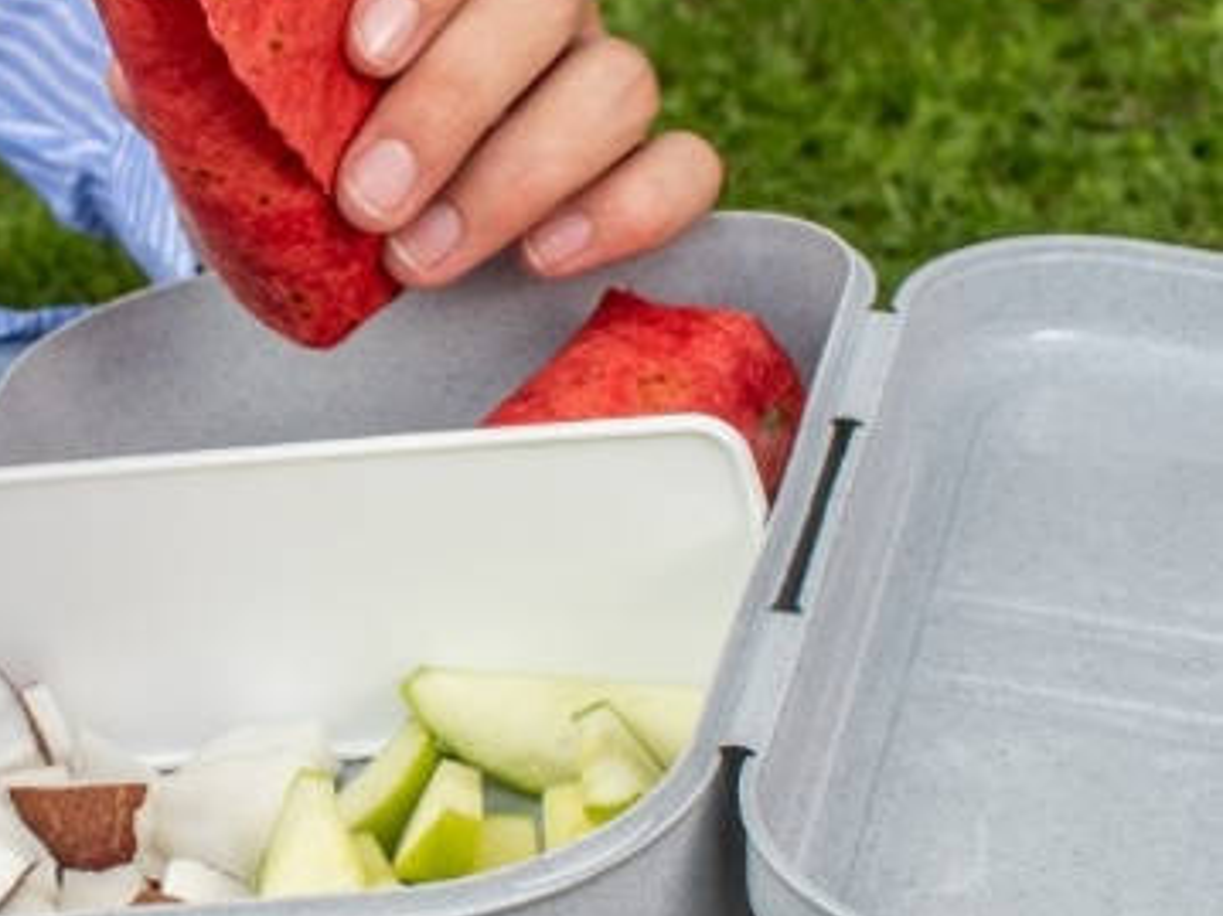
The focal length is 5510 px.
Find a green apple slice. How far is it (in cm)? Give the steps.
Position in the image: (539, 720)
Edges: (410, 709), (693, 723)
Apparent size = sqrt((693 - 410)^2 + (723 - 709)^2) = 283 px
Actual size ≈ 5.1 cm
Distance = focal length * actual size / apparent size = 5510 * 5.1 / 283 = 99.3 cm
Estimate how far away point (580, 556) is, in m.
1.000
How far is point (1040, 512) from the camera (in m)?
1.023
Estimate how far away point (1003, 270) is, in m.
1.057
